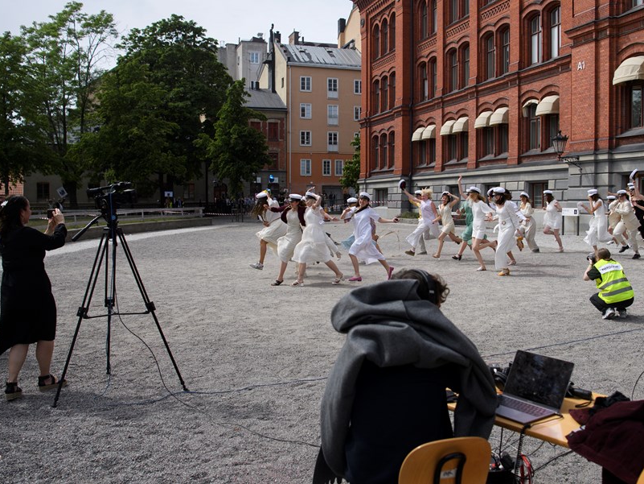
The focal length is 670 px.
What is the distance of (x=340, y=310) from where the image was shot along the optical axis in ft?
10.1

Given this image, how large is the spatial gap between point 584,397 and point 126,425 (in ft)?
11.7

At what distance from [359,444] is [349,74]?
74686 mm

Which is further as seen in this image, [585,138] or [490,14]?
[490,14]

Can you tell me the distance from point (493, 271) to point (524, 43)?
2230 cm

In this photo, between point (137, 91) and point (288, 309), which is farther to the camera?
point (137, 91)

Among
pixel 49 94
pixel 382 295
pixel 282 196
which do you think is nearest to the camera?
pixel 382 295

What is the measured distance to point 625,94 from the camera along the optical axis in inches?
1045

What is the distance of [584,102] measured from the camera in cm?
2794

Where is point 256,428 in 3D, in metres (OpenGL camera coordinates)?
(-0.52, -1.49, -5.35)

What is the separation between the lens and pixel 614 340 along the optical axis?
8.04 m

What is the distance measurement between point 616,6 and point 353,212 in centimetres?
1828

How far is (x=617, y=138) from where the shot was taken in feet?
87.6

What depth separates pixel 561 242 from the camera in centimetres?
2207

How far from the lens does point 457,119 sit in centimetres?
3990

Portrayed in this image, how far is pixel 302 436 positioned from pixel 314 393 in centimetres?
105

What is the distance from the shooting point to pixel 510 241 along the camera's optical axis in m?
14.7

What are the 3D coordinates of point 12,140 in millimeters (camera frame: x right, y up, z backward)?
(-17162, 5617, -37346)

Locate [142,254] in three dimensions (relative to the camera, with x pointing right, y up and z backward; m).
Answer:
(-5.48, -0.39, -20.54)

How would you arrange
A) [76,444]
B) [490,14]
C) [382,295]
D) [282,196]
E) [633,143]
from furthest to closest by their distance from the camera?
1. [282,196]
2. [490,14]
3. [633,143]
4. [76,444]
5. [382,295]

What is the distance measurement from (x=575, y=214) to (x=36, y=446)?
64.0ft

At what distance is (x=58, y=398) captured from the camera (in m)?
6.00

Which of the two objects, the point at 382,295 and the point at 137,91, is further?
the point at 137,91
